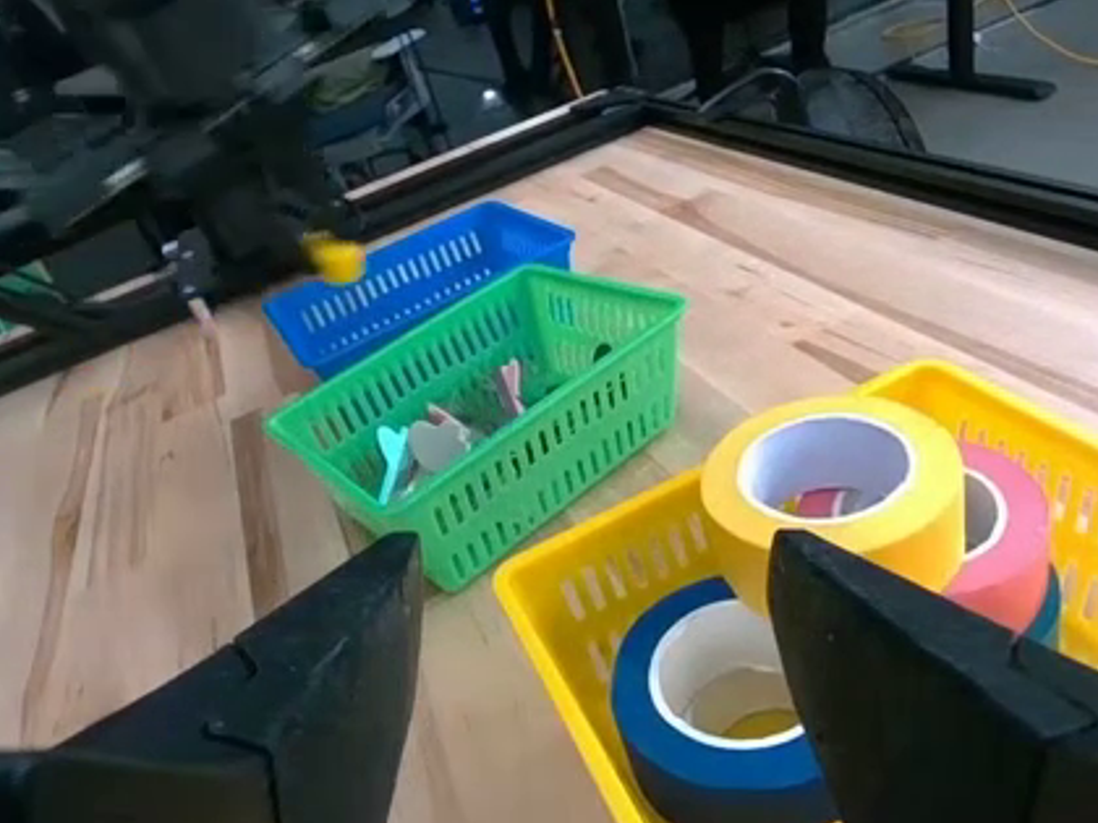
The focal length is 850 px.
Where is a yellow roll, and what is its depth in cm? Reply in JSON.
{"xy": [864, 445], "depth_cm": 21.7}
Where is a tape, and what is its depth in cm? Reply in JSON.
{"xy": [717, 745], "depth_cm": 17.9}
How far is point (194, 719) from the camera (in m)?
0.062
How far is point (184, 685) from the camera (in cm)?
6.7
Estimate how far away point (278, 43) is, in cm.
34.1
